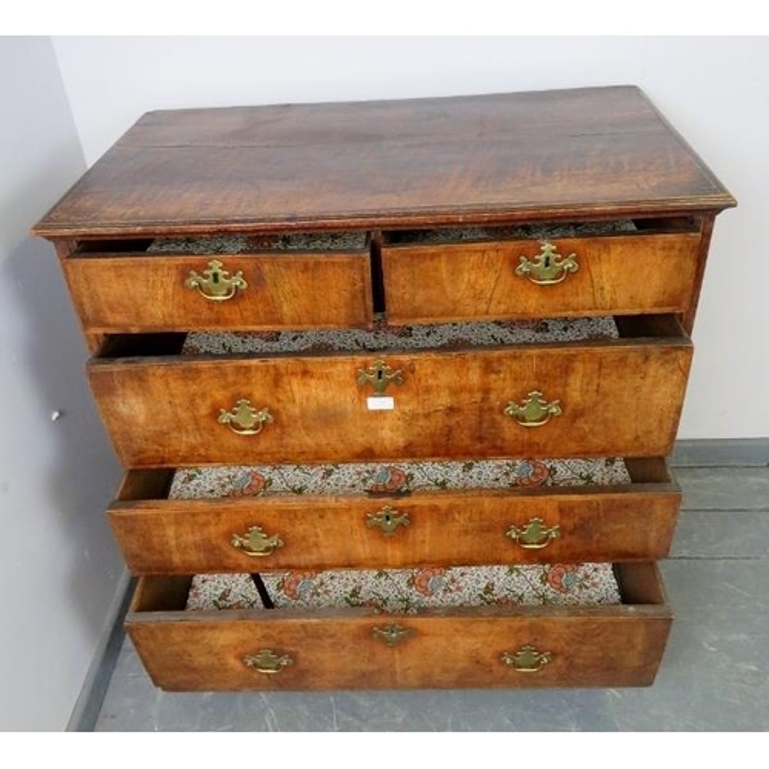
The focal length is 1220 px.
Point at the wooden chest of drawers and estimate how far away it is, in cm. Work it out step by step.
Pixel: (392, 383)
Opposite edges: (109, 426), (688, 340)
Apparent size = sqrt((688 - 109)^2 + (426 - 340)^2) = 585 px
Real size: about 89.7 cm
Distance from the camera = focal length * real size / apparent size = 1220 * 89.7 / 585 = 187.1 cm
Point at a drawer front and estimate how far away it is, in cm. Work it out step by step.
Pixel: (417, 412)
Opposite edges: (103, 412), (680, 399)
Apparent size = sqrt((680 - 103)^2 + (412 - 399)^2) = 577 px
Real size: about 86.3 cm
Distance from the camera = focal length * real size / apparent size = 1220 * 86.3 / 577 = 182.5 cm
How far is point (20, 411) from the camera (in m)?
2.00
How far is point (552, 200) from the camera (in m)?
1.69
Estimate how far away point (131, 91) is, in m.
2.16
